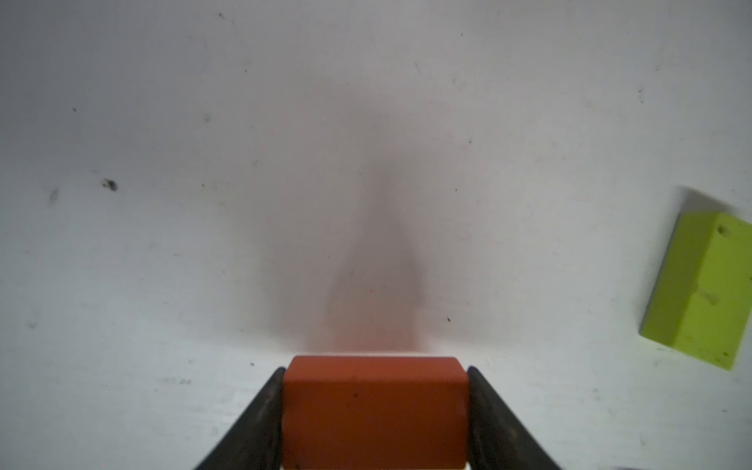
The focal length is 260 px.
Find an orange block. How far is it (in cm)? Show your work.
Position in the image: (369, 412)
Opposite edges: (283, 413), (468, 413)
Apparent span = 468 - 283 = 185 px
Physical span ≈ 5.8 cm
Depth = focal length * physical span / apparent span = 260 * 5.8 / 185 = 8.2 cm
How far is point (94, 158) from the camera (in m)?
0.116
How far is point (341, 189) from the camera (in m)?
0.121
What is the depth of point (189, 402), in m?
0.118
